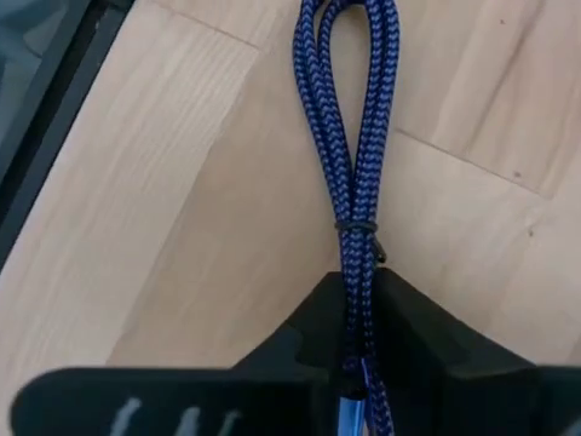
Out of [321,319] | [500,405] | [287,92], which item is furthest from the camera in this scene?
[287,92]

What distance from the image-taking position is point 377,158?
0.289 ft

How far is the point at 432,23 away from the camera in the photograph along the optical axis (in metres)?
0.09

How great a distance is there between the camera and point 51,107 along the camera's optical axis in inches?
4.14

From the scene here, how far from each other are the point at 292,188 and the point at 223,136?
22mm

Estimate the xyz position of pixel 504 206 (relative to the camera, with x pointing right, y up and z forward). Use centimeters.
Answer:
(5.1, 0.3, 8.9)

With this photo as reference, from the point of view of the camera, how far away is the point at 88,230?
0.10 m

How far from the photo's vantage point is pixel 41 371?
0.11 m

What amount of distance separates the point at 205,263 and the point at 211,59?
0.05 m

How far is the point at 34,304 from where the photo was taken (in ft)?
0.35

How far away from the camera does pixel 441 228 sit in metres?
0.09

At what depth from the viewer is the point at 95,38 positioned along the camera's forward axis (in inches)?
4.01

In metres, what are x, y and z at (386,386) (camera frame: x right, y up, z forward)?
(0.021, -0.038, 0.085)

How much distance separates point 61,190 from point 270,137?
0.06 metres

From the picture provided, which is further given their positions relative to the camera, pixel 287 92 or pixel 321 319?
pixel 287 92

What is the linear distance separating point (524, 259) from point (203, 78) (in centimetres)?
8.9
